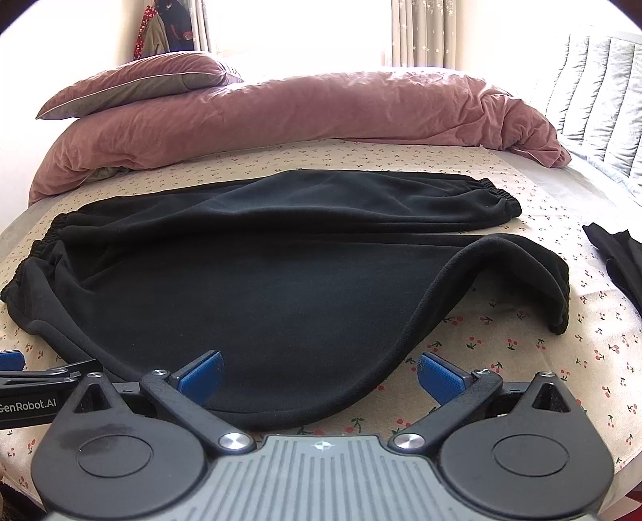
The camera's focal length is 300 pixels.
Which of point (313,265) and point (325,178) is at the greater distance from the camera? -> Point (325,178)
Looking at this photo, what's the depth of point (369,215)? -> 350 mm
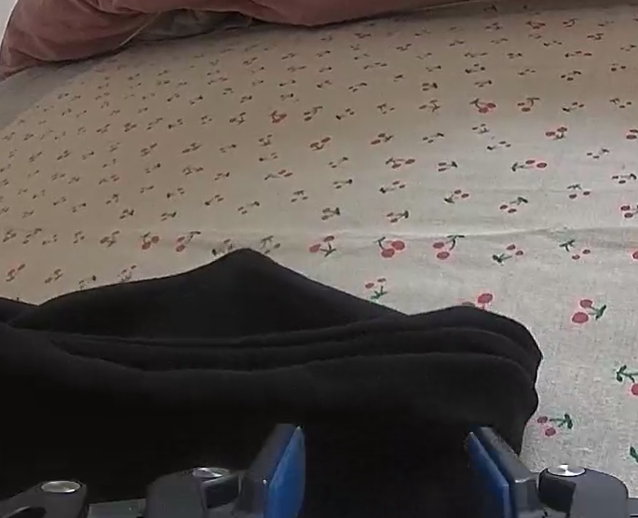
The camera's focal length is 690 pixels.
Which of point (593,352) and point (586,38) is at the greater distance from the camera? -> Point (586,38)
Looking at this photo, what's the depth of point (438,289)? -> 307 mm
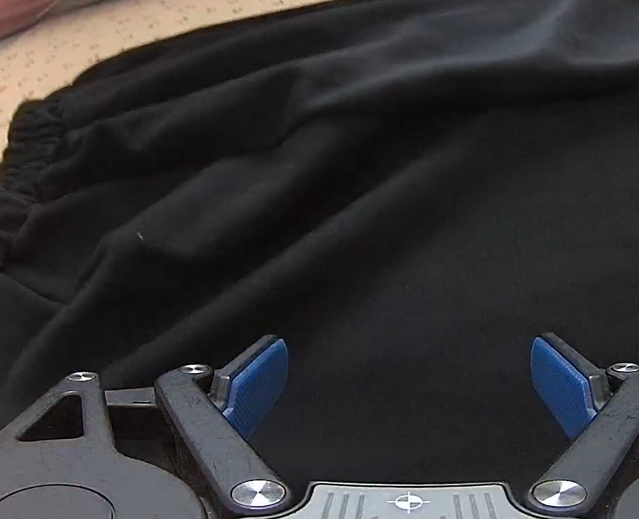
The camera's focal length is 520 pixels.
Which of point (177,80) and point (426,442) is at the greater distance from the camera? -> Point (177,80)
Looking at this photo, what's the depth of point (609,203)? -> 211 mm
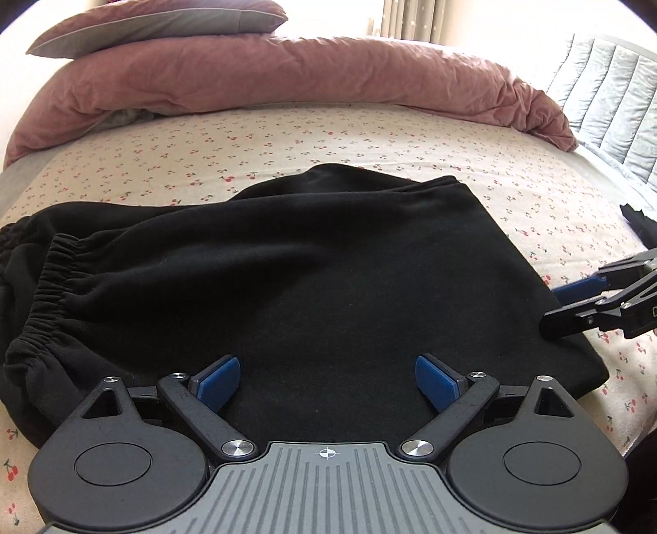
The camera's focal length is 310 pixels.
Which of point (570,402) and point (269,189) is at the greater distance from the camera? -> Point (269,189)
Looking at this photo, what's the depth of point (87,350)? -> 123 mm
